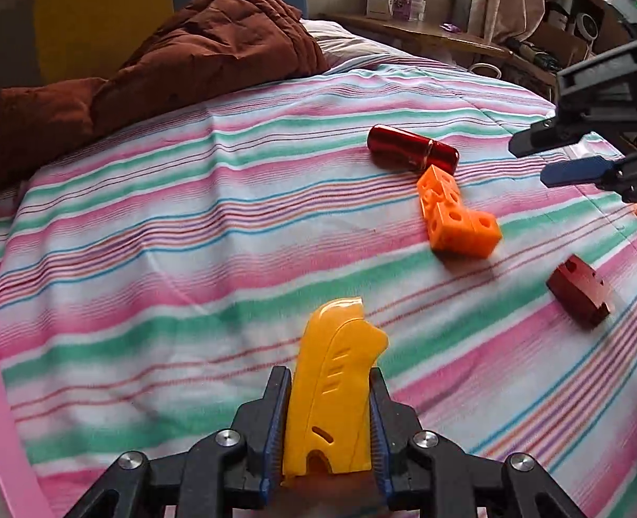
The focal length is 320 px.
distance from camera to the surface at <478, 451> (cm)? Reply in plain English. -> The z-distance from the camera to the surface at <478, 451> is 10.0 centimeters.
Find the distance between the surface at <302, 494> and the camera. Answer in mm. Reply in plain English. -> Along the camera's viewing axis, the surface at <302, 494> is 90 millimeters out.
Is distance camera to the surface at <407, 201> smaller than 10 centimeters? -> No.
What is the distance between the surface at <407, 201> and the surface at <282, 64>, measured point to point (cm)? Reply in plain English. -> Measured point to point, the surface at <407, 201> and the surface at <282, 64> are 28.1 centimeters apart.
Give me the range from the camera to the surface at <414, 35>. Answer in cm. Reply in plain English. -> The surface at <414, 35> appears at a camera distance of 68.7 centimeters.
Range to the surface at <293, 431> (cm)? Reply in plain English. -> The distance between the lens and the surface at <293, 431> is 8.7 centimeters.
